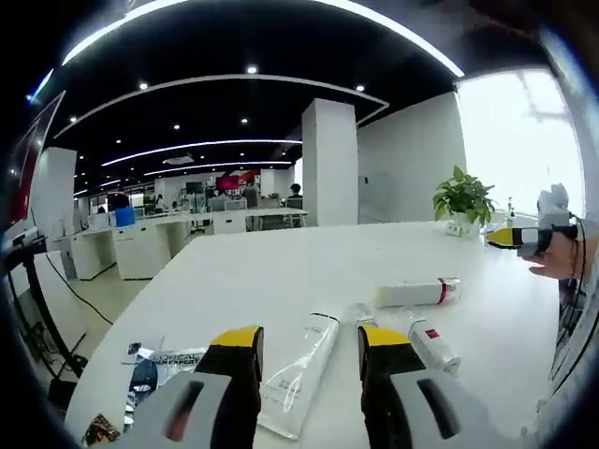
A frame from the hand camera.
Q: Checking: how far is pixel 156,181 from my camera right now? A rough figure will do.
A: 442 cm
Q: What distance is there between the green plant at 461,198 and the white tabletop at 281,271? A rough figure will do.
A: 94 cm
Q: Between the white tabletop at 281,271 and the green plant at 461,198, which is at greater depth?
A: The green plant
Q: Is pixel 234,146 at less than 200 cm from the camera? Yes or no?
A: No
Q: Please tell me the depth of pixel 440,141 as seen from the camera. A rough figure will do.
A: 185 cm
